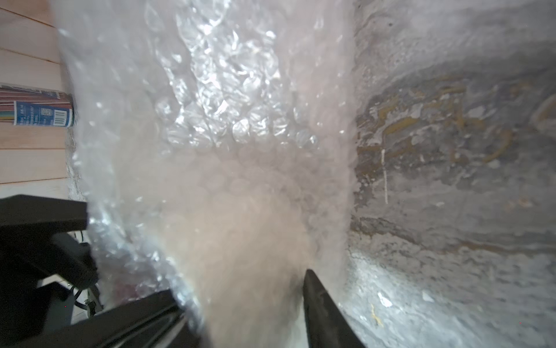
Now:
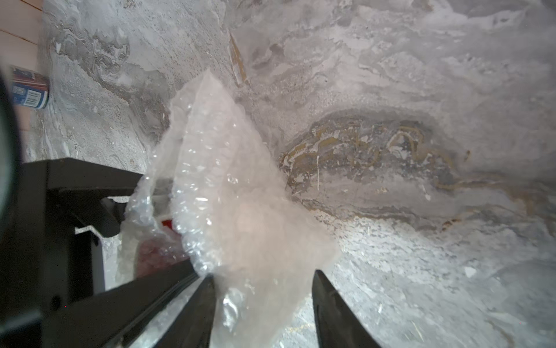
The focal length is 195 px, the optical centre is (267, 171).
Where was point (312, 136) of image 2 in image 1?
[371, 119]
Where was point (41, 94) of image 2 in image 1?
[66, 112]
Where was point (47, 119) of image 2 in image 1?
[76, 136]
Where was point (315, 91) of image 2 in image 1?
[371, 46]
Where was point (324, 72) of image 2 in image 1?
[385, 11]
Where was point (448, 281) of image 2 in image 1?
out of view
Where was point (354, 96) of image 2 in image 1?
[449, 39]
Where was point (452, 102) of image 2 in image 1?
out of view
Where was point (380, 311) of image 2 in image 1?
out of view
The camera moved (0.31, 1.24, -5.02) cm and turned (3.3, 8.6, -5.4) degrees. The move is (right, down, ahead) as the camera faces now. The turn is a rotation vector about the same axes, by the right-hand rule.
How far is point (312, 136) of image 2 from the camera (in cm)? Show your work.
Match in image 1: (371, 119)
Lens distortion: small
Corrected for the turn = (371, 119) rotated by (-3.3, -8.6, 5.4) degrees = (338, 142)
Disparity in x = 338 − 312 = 26 px
Pixels from centre = 338 − 267 = 71 px
Depth = (focal length × move right − pixels from centre × move ahead) / disparity = (195 × 0.31 − 71 × (-5.02)) / 26 = (60.45 − (-356.42)) / 26 = 416.87 / 26 = 16.0 cm
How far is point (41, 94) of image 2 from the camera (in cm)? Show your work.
Match in image 1: (66, 112)
Lens distortion: small
Corrected for the turn = (66, 112) rotated by (-3.3, -8.6, 5.4) degrees = (7, 91)
Disparity in x = 7 − 41 = -34 px
Pixels from centre = 7 − 267 = -260 px
Depth = (focal length × move right − pixels from centre × move ahead) / disparity = (195 × 0.31 − (-260) × (-5.02)) / (-34) = (60.45 − 1305.2) / (-34) = -1244.75 / (-34) = 36.6 cm
